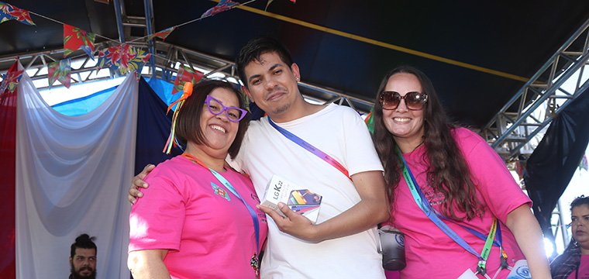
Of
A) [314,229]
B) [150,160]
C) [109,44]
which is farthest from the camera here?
[109,44]

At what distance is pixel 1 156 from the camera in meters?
3.93

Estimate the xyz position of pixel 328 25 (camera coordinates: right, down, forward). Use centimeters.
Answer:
(39, -130, 533)

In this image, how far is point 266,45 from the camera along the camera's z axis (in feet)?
7.74

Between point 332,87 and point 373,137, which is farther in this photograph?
point 332,87

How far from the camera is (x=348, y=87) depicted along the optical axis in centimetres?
670

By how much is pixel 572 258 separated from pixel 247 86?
420 centimetres

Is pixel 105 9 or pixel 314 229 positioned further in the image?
pixel 105 9

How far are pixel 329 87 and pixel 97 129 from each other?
3.37 metres

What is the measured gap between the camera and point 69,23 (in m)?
5.76

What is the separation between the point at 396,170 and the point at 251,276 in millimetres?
854

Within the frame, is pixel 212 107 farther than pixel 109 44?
No

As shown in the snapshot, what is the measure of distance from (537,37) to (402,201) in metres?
3.81

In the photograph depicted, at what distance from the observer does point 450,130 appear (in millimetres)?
2271

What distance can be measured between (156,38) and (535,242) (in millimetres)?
5830

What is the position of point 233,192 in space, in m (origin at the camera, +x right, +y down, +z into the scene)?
(-0.26, 0.23, 2.02)

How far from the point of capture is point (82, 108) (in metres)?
4.79

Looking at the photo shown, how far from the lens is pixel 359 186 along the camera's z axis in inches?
77.4

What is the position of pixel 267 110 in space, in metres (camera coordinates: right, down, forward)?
(-0.13, -0.14, 2.28)

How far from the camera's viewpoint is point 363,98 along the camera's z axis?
686 cm

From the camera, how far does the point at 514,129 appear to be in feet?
20.9

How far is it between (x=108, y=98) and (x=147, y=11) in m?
1.34

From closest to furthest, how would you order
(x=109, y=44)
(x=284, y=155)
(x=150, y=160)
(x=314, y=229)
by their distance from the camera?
(x=314, y=229) < (x=284, y=155) < (x=150, y=160) < (x=109, y=44)
